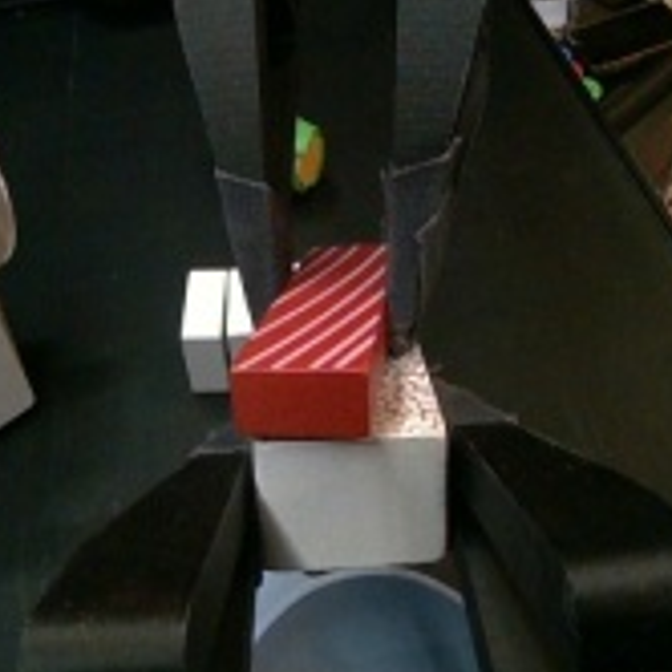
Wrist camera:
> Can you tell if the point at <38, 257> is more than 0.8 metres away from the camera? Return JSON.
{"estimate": false}
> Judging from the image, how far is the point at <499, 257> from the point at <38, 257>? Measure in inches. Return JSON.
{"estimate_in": 12.2}
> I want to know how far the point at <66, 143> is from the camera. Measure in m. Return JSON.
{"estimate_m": 0.490}
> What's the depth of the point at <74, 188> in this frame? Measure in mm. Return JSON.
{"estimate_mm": 462}
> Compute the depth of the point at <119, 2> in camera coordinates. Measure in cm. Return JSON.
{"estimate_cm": 60.0}
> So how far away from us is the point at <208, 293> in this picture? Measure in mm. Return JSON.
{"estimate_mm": 349}
